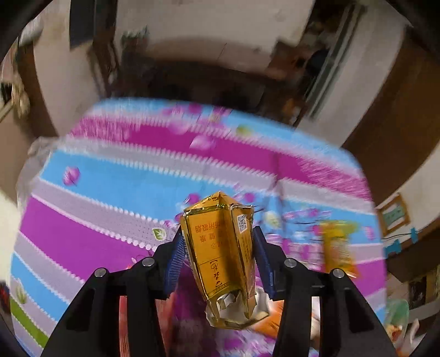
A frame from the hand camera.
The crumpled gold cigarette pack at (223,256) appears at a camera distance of 10.0 cm.
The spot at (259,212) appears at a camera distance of 24.7 cm.
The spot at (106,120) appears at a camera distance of 30.2 cm.
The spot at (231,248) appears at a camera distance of 10.0 cm.
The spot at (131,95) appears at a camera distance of 119.5 cm.
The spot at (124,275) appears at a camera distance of 6.6 cm.
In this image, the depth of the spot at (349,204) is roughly 29.9 cm.
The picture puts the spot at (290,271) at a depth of 6.7 cm.
